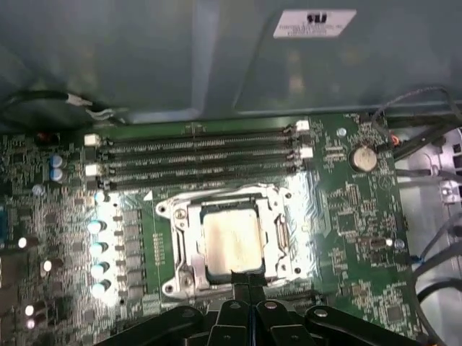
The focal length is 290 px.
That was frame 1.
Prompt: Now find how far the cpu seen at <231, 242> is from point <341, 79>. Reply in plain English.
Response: Around 12.9 cm, point to point.

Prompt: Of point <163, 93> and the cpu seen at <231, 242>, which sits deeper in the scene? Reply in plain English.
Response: My answer is the cpu seen at <231, 242>.

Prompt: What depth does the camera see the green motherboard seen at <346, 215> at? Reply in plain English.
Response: Somewhere near 22.7 cm.

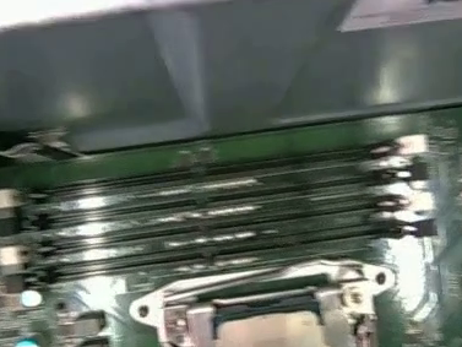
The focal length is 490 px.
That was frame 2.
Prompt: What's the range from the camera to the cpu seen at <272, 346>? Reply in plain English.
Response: Around 18.1 cm.

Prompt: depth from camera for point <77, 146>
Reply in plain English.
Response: About 18.5 cm from the camera.

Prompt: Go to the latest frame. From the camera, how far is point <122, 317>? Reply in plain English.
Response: The camera is 18.8 cm from point <122, 317>.

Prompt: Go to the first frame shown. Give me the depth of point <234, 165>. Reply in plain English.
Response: The camera is 21.7 cm from point <234, 165>.

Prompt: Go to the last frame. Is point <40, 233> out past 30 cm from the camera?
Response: No.

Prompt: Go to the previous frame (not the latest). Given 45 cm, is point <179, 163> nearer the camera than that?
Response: Yes.

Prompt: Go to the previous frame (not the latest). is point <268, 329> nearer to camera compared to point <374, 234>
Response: Yes.

